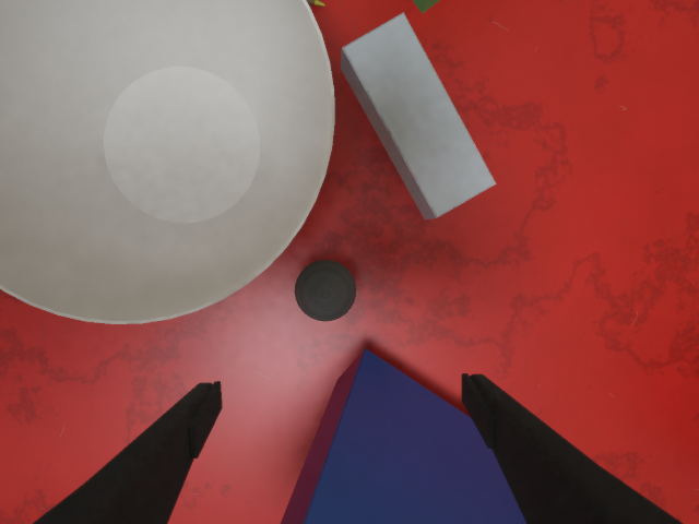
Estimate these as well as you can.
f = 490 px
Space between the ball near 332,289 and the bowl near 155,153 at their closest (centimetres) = 3
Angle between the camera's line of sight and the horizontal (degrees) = 86
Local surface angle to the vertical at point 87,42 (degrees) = 36
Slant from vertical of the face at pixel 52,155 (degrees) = 37
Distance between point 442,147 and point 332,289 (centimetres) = 8
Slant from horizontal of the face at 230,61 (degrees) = 49
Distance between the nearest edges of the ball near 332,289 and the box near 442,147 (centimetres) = 5
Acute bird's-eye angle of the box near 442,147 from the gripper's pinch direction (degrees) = 62
